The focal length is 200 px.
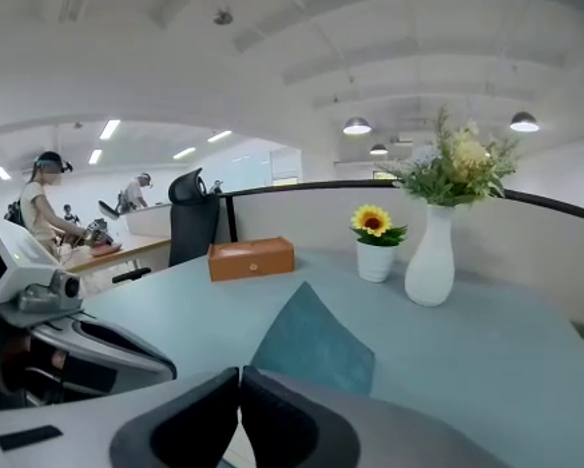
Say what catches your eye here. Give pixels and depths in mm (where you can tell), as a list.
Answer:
- small sunflower pot (374, 252): 488 mm
- cover (314, 340)

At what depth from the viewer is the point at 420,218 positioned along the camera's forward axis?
2.010 feet

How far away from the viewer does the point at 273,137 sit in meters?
4.031

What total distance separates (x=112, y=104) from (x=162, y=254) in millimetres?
1968

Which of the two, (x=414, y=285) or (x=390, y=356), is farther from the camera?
(x=414, y=285)

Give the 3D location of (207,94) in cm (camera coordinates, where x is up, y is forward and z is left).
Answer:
(212.0, 258.8, 111.6)

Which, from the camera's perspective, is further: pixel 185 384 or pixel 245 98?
pixel 245 98

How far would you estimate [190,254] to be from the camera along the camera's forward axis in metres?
0.935

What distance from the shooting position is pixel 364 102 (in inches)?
175.87

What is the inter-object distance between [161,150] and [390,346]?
5746 millimetres

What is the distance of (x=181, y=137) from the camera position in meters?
4.522

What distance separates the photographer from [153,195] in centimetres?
455.1

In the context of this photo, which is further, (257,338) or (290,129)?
(290,129)

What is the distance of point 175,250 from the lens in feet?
3.396

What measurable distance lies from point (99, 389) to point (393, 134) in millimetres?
6922

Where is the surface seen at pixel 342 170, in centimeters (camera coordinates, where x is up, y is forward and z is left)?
(189.1, 613.1, -153.2)

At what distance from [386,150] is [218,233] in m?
6.167

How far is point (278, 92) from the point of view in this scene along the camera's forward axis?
12.427ft
